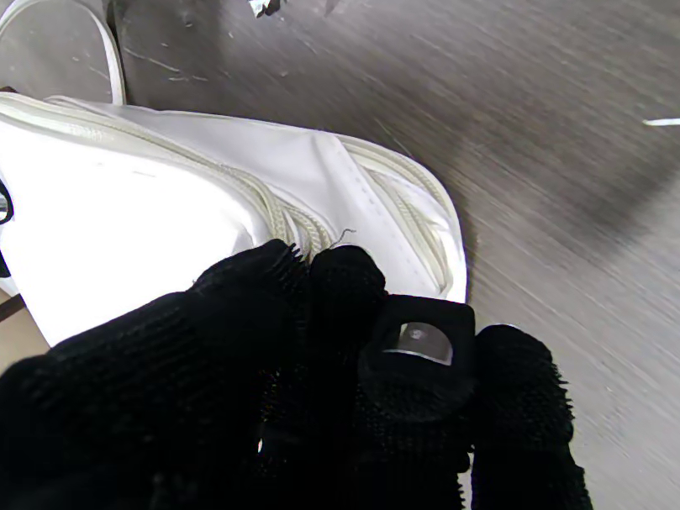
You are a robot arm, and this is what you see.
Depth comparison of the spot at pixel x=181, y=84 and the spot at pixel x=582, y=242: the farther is the spot at pixel x=181, y=84.
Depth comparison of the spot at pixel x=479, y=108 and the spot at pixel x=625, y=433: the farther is the spot at pixel x=625, y=433.
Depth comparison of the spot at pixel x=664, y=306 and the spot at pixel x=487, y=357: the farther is the spot at pixel x=664, y=306.
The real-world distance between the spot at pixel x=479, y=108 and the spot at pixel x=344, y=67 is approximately 0.05 m.
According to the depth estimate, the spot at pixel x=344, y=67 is 0.17 m from the camera.
